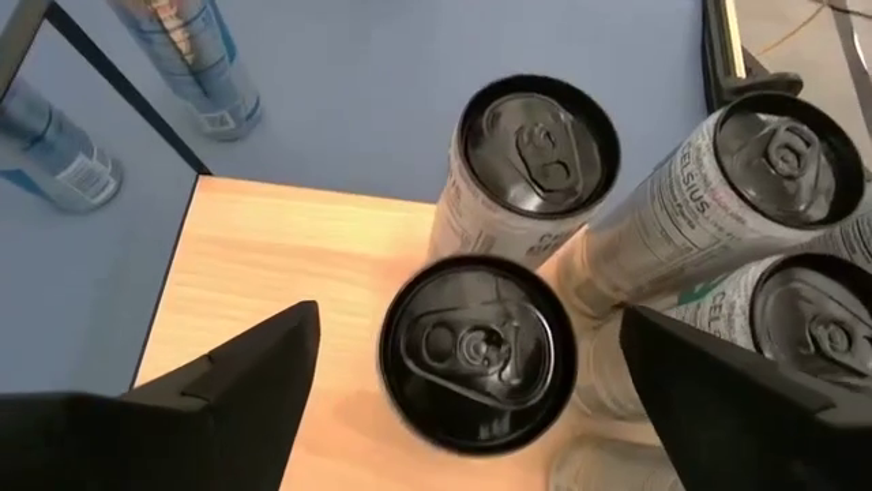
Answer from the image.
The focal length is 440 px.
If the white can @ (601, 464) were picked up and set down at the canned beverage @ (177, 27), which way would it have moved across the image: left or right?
Left.
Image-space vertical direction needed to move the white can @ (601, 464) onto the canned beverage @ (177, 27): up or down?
Up.
